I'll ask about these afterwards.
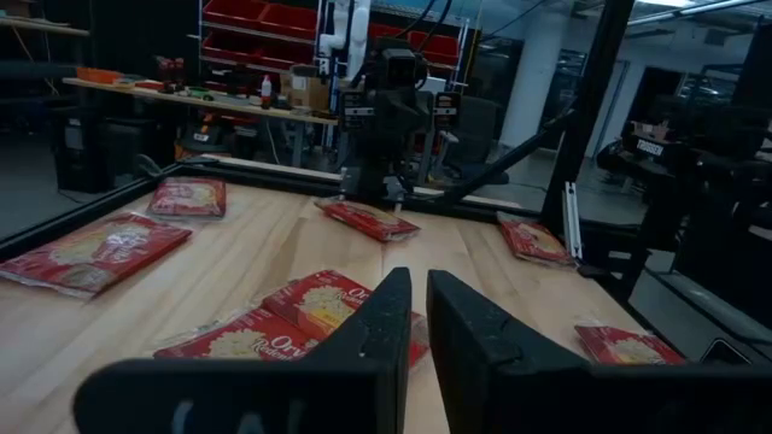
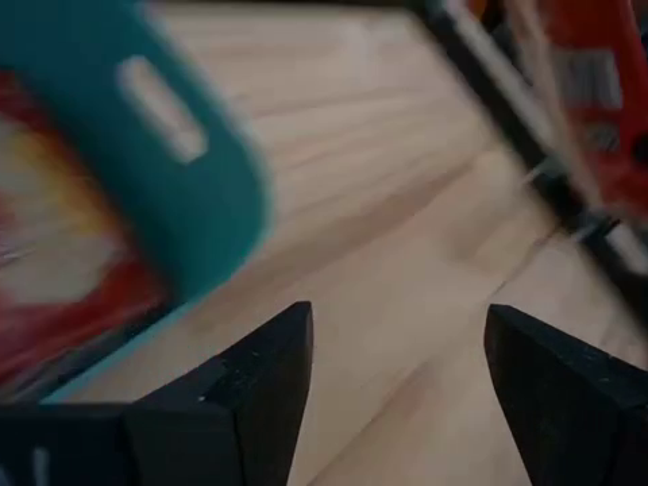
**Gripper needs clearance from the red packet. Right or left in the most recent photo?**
right

